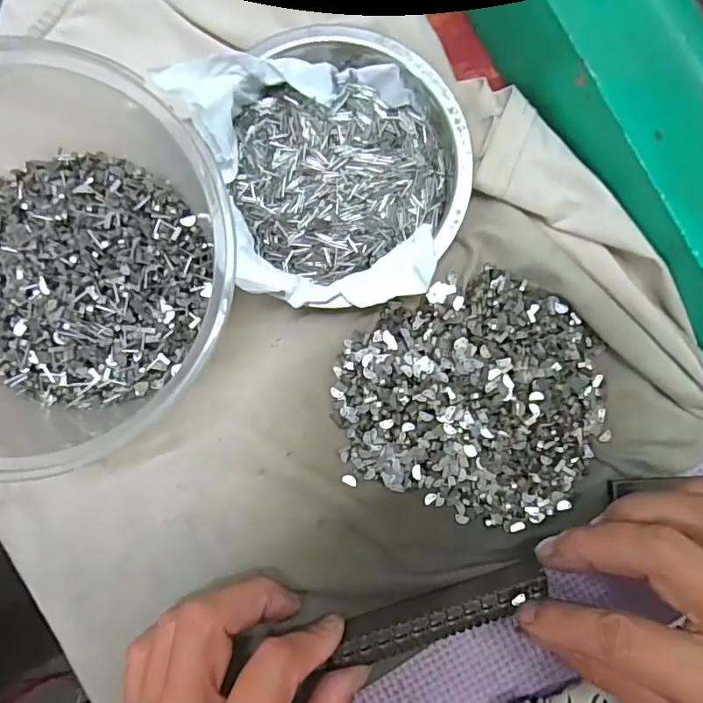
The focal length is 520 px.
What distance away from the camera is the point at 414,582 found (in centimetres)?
23.3

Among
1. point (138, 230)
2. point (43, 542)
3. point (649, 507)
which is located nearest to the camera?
point (649, 507)

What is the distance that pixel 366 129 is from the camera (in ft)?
0.802

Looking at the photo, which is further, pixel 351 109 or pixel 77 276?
pixel 351 109

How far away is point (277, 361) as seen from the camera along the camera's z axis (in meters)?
0.239

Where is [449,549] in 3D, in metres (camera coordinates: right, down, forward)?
(0.045, 0.090, 0.236)

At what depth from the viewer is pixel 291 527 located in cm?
23.6

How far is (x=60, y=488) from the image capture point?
231 millimetres

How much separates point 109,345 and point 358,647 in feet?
0.544

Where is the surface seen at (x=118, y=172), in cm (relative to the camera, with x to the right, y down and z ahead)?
(-9.7, -7.5, 21.6)

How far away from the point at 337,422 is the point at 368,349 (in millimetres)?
37

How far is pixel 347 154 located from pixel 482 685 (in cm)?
25.4

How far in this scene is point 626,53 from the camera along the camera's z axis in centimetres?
20.6

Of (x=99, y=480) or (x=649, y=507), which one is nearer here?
(x=649, y=507)

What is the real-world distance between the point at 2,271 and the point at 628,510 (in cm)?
26.1

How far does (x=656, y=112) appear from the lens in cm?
20.9

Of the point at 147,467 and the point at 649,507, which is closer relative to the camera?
the point at 649,507

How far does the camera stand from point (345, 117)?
0.244 metres

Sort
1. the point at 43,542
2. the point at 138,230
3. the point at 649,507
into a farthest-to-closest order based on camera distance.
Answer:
the point at 43,542, the point at 138,230, the point at 649,507

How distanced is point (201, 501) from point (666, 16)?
0.279 meters

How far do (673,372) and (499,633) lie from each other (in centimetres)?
14.3

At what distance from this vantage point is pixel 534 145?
0.761 feet

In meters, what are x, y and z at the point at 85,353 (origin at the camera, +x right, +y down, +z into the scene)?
(-0.111, 0.001, 0.215)
